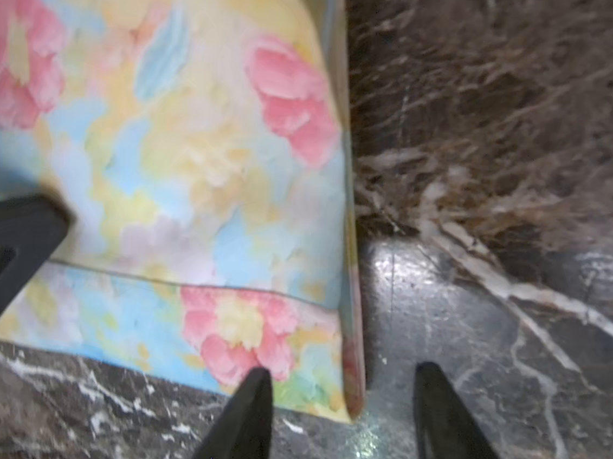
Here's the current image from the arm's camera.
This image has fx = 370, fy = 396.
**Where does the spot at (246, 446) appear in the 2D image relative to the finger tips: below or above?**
below

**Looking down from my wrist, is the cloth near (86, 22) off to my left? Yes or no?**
yes

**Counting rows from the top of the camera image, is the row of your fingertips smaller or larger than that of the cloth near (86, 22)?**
larger

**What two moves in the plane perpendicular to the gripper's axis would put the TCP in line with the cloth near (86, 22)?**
left 75 mm and up 77 mm

